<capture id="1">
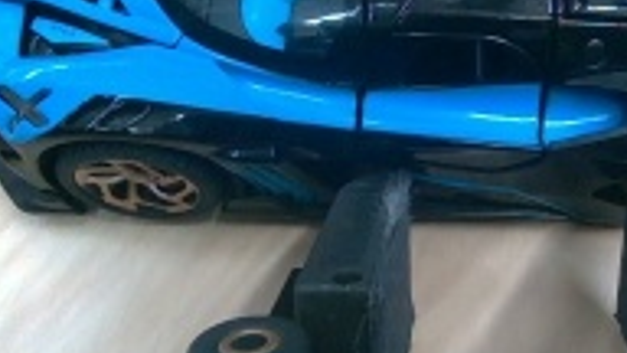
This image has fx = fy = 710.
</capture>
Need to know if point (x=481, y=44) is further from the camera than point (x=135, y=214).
No
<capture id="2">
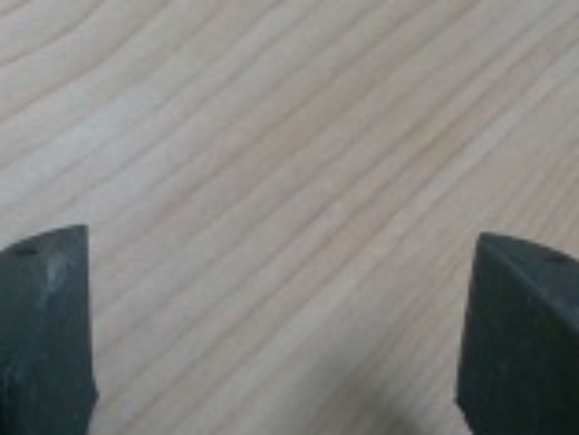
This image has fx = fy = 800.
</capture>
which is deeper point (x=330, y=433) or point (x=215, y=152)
point (x=215, y=152)
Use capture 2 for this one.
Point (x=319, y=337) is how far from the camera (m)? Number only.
0.119
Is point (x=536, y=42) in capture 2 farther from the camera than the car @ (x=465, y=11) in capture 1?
Yes
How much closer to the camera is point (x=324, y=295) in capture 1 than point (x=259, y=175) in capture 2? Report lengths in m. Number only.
0.064
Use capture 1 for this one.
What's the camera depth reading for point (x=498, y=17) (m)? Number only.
0.086
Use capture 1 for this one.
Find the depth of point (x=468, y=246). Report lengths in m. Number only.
0.112
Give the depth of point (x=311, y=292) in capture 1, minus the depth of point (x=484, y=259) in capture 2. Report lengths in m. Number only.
-0.028
